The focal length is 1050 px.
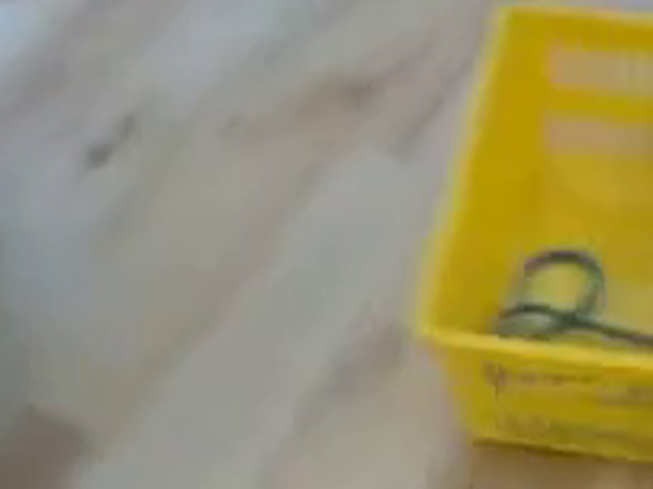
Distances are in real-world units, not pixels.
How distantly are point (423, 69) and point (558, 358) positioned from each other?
0.675 ft

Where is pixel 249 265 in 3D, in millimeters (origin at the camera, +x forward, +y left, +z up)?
(350, 24, -8)

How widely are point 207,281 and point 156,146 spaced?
0.075m

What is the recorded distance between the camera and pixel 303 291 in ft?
1.117

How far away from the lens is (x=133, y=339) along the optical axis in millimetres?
330

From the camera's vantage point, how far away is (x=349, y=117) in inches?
16.01

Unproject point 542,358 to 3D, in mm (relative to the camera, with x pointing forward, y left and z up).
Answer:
(248, -52, -28)

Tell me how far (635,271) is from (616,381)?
3.68 inches

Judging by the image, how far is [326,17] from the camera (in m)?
0.459

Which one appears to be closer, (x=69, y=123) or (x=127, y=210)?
(x=127, y=210)

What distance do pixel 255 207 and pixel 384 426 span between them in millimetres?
106

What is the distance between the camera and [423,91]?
41.7 cm

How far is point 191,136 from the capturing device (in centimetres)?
40.3

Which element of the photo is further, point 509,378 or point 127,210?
point 127,210

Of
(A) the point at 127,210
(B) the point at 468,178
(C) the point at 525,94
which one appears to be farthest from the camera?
(A) the point at 127,210

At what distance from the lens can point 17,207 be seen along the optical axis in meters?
0.379

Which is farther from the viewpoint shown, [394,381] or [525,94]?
[525,94]

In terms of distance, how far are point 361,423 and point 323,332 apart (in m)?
0.038

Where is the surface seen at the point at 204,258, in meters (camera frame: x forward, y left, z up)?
(0.354, 0.038, -0.006)

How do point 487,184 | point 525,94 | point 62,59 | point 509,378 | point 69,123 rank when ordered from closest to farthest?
point 509,378 → point 487,184 → point 525,94 → point 69,123 → point 62,59

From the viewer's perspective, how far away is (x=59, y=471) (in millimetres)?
296

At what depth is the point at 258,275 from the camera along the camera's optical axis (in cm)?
34.7
